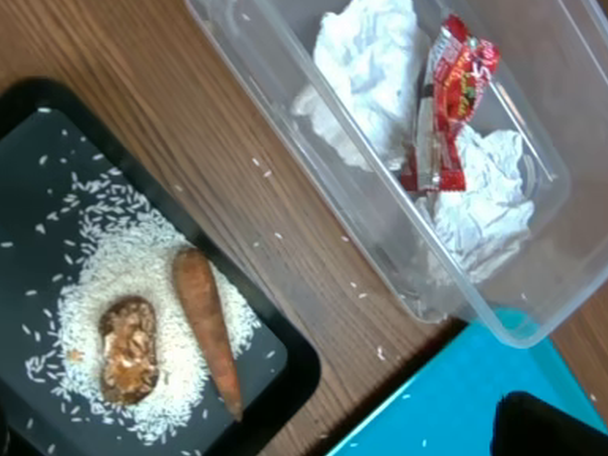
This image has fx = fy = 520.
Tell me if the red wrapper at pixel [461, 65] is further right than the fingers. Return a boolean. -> True
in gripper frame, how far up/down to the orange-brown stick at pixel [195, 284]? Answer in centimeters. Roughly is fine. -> 10 centimeters down.
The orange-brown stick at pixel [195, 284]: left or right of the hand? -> Left!
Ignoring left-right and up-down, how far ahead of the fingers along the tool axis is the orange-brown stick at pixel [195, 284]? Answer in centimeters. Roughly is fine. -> 21 centimeters forward.
